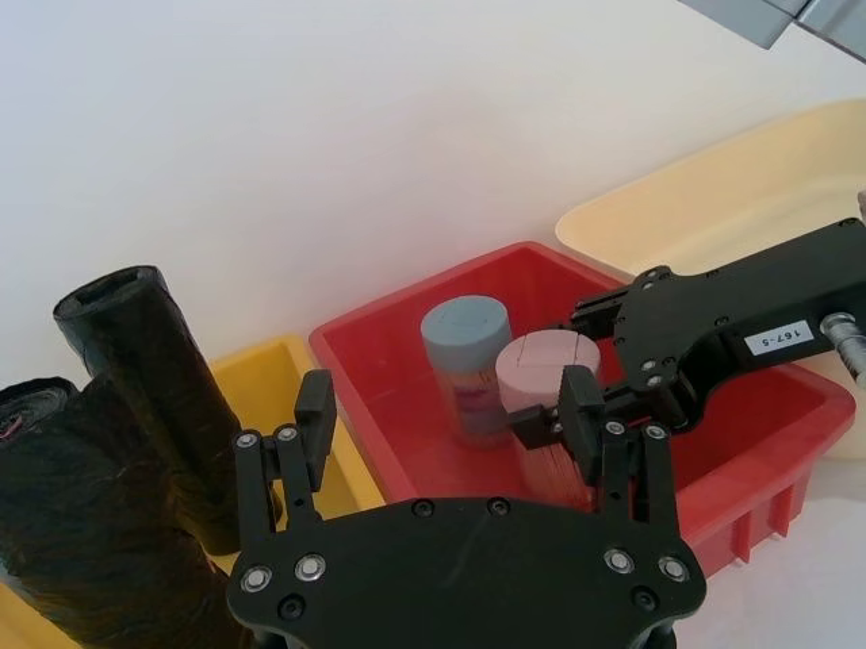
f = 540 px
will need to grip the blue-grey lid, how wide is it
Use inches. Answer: about 2.0 inches
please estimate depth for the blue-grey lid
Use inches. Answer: about 11.7 inches
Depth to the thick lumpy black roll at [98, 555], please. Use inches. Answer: about 6.5 inches
